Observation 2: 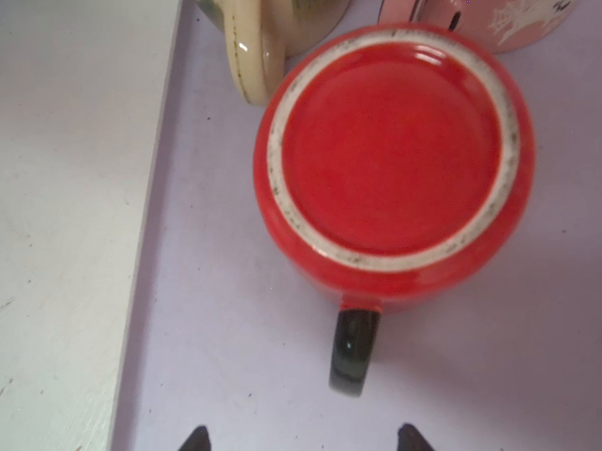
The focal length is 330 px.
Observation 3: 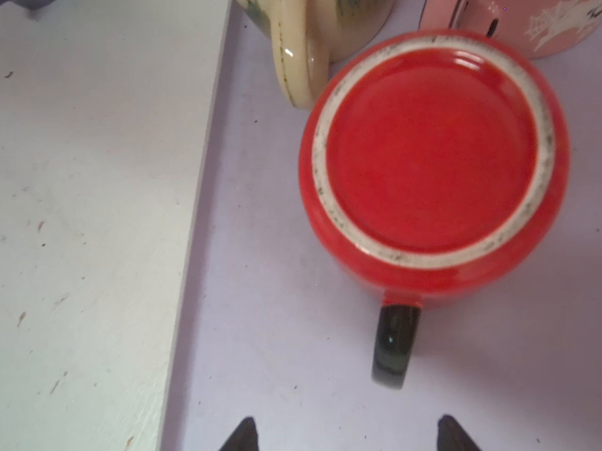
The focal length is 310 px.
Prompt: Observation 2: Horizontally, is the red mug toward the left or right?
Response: Right

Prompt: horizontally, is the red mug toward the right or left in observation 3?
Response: Right

